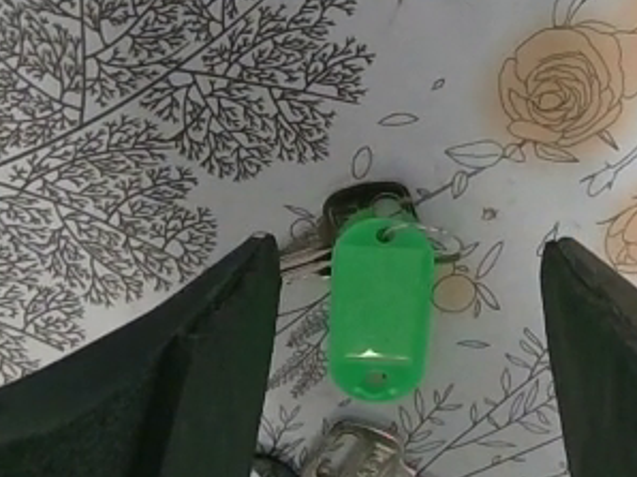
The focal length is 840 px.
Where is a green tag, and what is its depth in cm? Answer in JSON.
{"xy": [381, 257], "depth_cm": 17.7}
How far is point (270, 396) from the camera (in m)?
0.196
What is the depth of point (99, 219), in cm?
18.0
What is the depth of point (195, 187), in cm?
17.8
